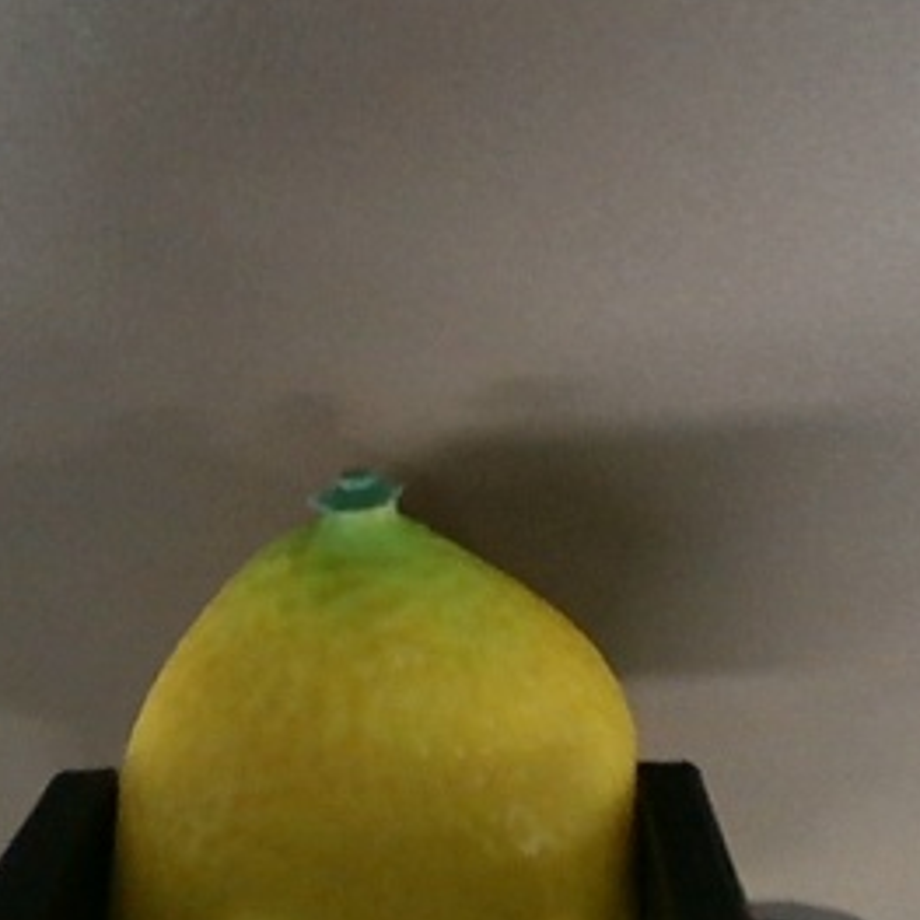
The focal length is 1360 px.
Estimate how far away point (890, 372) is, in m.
0.16
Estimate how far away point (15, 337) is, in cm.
15.9
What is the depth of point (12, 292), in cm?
15.6
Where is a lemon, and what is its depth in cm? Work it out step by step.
Location: (376, 911)
Edges: (120, 815), (631, 815)
Apparent size = 631 − 120 = 511 px
Real size ≈ 5.3 cm
Distance from the camera = focal length × real size ÷ apparent size = 1360 × 5.3 ÷ 511 = 14.1 cm
